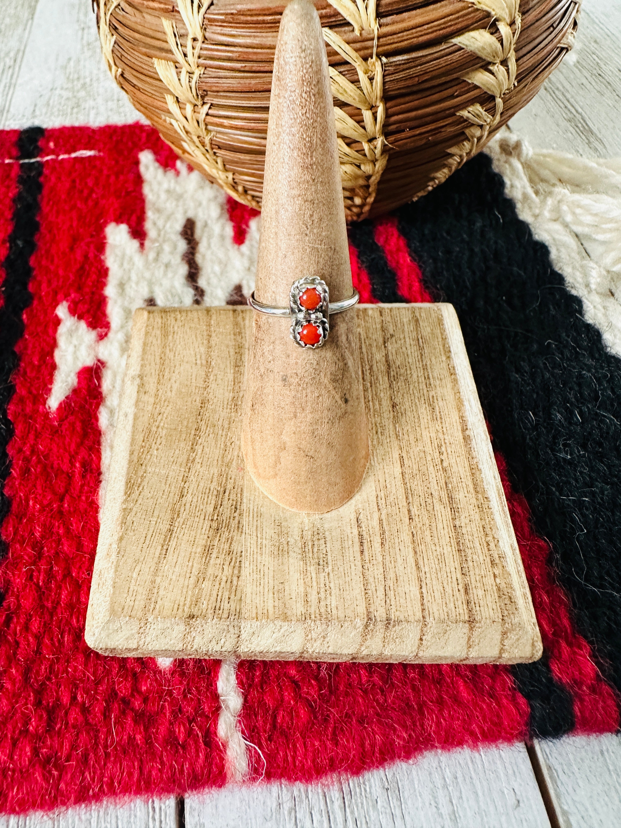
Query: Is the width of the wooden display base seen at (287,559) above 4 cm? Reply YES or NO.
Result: YES.
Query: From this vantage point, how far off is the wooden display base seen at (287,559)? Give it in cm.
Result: 22.5
